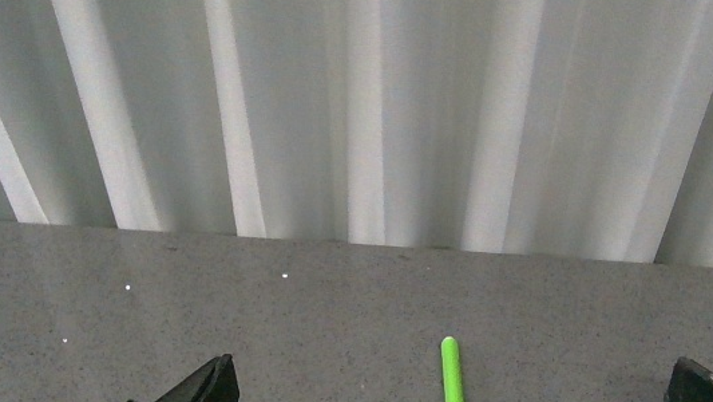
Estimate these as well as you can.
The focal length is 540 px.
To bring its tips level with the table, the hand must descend 265 mm.
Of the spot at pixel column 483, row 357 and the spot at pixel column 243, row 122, the spot at pixel column 243, row 122 is higher.
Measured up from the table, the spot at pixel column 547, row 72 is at 223 mm.
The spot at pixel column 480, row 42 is 244 mm above the table.
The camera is 337 mm above the table.
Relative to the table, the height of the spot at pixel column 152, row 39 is 231 mm.
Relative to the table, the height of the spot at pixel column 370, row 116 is 168 mm.
